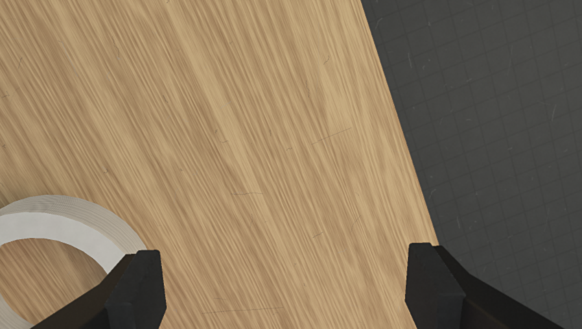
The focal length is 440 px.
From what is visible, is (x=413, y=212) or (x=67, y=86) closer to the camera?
(x=67, y=86)

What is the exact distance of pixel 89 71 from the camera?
8.79 inches

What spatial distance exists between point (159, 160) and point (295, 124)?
0.251 ft

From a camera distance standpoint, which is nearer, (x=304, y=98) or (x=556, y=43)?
(x=304, y=98)

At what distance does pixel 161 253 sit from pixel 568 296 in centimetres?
116.9

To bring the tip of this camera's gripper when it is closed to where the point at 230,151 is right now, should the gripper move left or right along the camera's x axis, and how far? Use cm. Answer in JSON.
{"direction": "left", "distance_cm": 3.1}

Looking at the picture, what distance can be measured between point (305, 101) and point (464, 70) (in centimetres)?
77.7

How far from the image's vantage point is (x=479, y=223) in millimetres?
1017

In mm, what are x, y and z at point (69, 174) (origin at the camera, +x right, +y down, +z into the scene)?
(-120, 5, 238)

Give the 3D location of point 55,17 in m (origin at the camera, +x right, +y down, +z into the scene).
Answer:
(-0.115, -0.072, 0.215)

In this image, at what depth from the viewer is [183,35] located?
0.22 m

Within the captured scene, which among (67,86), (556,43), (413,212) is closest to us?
(67,86)

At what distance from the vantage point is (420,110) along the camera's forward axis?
929 millimetres

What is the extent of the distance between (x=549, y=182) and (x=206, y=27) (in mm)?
1006

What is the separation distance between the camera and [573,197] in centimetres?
101.4

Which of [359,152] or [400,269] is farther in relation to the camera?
[400,269]

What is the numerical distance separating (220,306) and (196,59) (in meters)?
0.15

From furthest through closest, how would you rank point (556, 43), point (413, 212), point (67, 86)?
1. point (556, 43)
2. point (413, 212)
3. point (67, 86)

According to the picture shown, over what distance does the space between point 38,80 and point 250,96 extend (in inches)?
4.22

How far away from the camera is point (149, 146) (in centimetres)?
23.7

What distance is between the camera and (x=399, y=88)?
35.89 inches

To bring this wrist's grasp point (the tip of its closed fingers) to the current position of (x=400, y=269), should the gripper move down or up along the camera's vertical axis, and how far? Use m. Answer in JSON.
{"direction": "down", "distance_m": 0.028}

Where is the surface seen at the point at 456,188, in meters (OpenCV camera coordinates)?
(0.370, 0.053, 0.987)

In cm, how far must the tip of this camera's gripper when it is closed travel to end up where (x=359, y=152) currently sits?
11.7

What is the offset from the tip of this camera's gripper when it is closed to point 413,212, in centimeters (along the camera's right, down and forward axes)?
(7.4, -0.8, 11.5)

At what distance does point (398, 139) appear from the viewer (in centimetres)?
24.5

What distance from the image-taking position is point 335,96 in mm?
236
